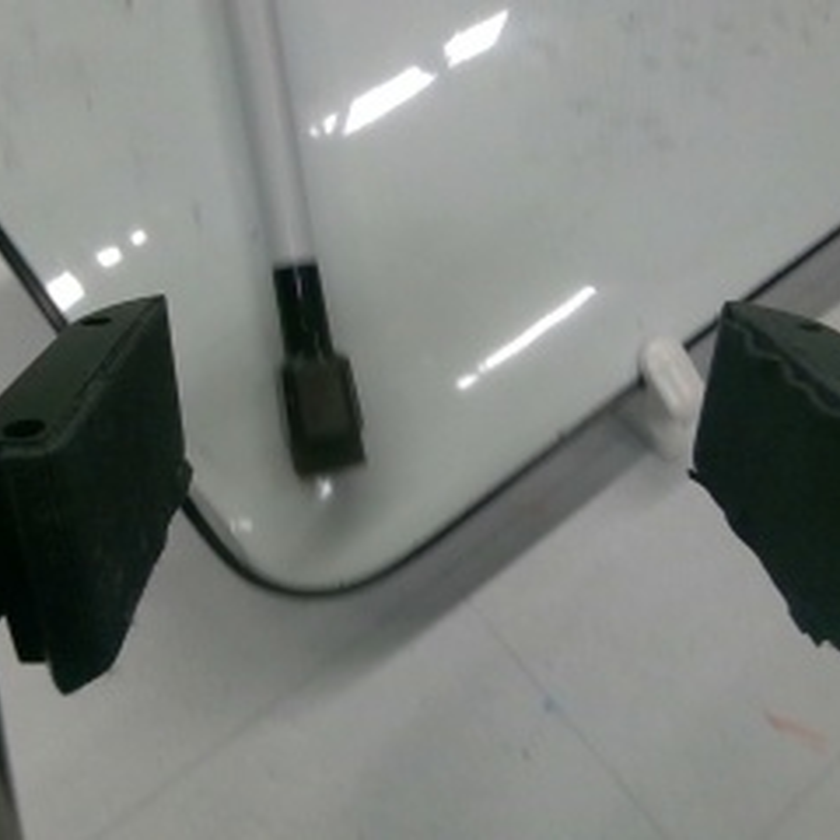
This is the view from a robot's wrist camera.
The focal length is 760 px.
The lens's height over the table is 19.9 centimeters.
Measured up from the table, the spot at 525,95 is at 8.0 centimeters.
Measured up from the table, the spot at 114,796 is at 0.0 centimeters.
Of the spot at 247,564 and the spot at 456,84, the spot at 247,564 is lower.
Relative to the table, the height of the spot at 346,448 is 5.8 centimeters.
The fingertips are 10.9 centimeters off the table.
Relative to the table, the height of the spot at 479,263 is 6.1 centimeters.
